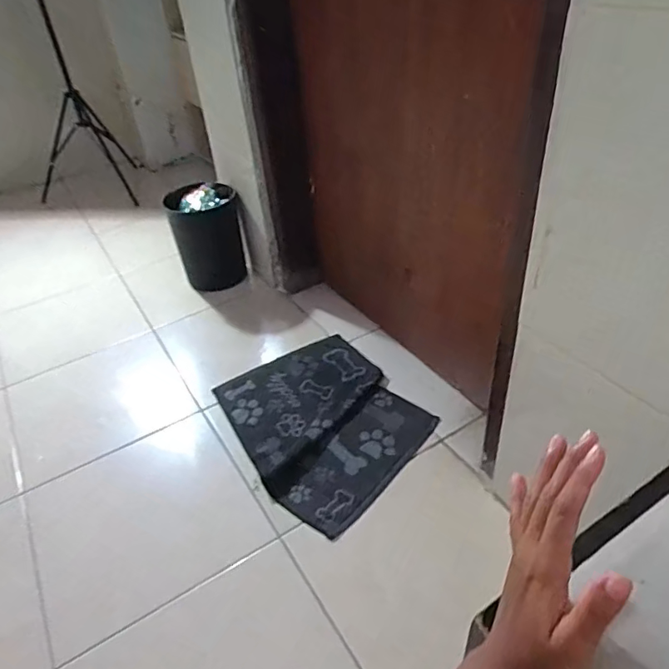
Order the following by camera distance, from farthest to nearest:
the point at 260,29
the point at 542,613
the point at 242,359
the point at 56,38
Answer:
1. the point at 56,38
2. the point at 242,359
3. the point at 260,29
4. the point at 542,613

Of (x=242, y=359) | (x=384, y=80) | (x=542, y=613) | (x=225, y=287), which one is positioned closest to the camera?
(x=542, y=613)

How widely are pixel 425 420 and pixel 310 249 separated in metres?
0.776

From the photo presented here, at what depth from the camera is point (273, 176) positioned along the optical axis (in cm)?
150.3

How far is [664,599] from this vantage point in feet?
1.152

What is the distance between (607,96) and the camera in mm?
542

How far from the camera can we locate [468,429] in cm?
116.1

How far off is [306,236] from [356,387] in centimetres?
60.9

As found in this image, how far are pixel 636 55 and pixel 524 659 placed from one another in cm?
52.5

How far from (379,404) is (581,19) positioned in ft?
2.889

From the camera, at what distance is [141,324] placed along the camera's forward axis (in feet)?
6.451

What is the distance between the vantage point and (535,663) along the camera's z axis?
12.28 inches

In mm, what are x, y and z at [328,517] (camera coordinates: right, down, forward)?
(-12, 354, 1032)

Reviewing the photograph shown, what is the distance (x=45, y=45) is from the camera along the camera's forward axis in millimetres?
2240

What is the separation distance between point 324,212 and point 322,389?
20.62 inches

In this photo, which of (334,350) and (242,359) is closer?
(334,350)

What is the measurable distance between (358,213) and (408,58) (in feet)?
1.402

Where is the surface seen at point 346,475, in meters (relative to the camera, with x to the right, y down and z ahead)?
(0.025, 0.294, 1.108)

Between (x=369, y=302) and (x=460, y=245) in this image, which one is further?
(x=369, y=302)

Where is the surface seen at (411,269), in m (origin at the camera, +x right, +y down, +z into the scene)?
(0.183, -0.156, 1.267)

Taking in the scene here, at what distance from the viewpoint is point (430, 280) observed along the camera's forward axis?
1231mm

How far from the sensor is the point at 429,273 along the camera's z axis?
3.997 feet

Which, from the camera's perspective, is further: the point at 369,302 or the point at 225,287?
the point at 225,287
